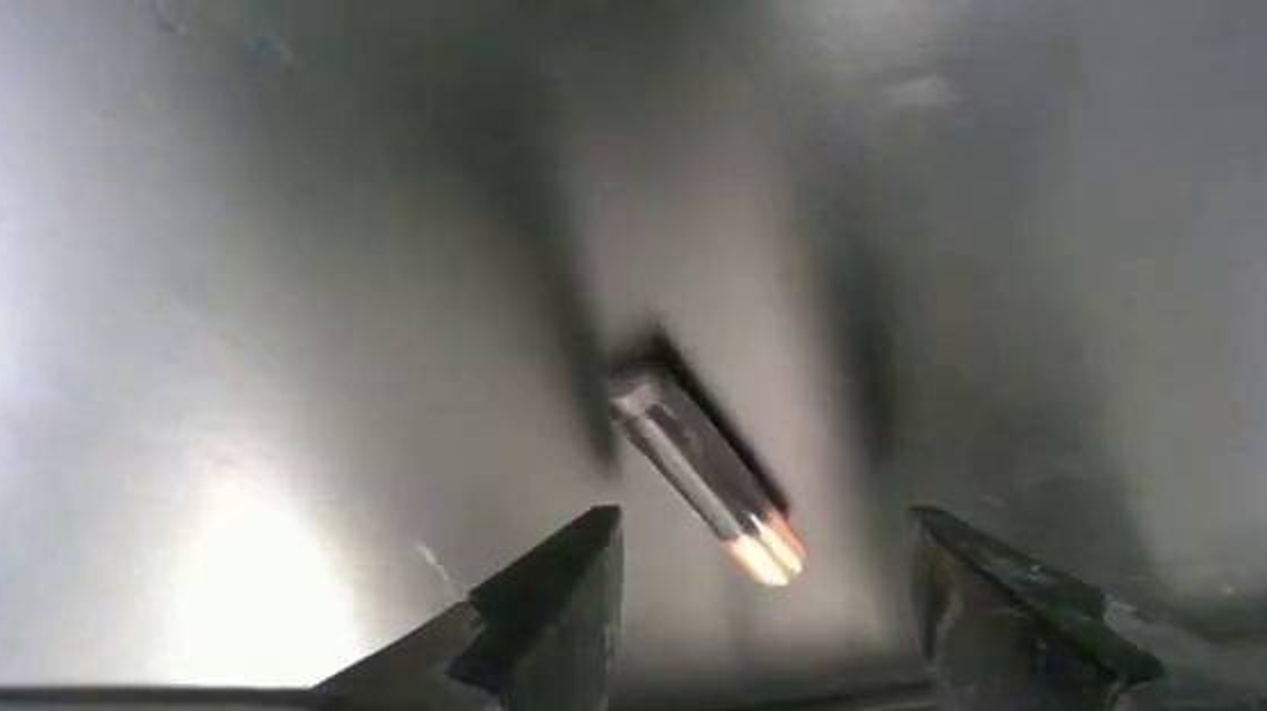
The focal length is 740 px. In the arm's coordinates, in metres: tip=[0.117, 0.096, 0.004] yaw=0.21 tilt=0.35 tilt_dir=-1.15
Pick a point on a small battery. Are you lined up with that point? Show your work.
Small battery: pixel (659, 413)
Spot straight below the gripper: (747, 489)
Gap right in the picture ≈ -0.013 m
Gap up in the picture ≈ 0.015 m
Picture right, in the arm's axes = (cos(yaw), sin(yaw)) = (cos(0.21), sin(0.21)) = (0.978, 0.208)
Picture up, in the arm's axes = (-sin(yaw), cos(yaw)) = (-0.208, 0.978)
Move = gap right × picture right + gap up × picture up = -0.013 × (0.978, 0.208) + 0.015 × (-0.208, 0.978) = (-0.016, 0.012) m
Goal = tip + move = (0.117, 0.096) + (-0.016, 0.012) = (0.101, 0.108) m
Length of the move = √((-0.016)² + 0.012²) = 0.02000 m
Lined up (within 0.02 m)? 0.02000 ≥ 0.02, so no
